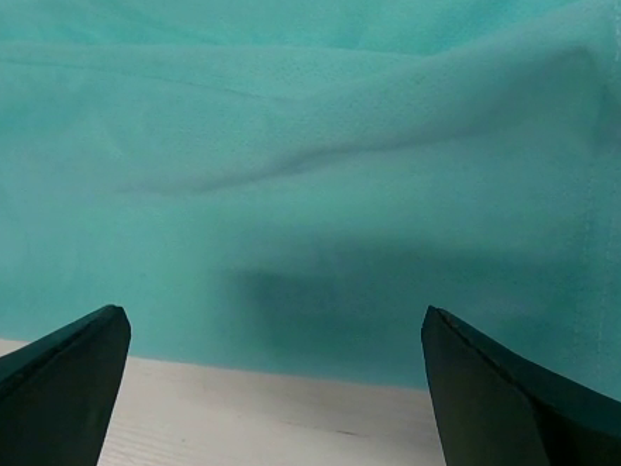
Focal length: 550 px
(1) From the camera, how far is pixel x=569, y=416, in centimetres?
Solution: 7.7 cm
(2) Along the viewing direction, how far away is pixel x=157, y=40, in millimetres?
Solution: 182 mm
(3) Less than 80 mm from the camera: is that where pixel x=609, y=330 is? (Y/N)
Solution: N
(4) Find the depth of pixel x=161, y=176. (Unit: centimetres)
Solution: 19.9 cm
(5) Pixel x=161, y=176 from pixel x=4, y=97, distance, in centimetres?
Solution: 6.9 cm
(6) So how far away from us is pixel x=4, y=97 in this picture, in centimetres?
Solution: 20.6 cm
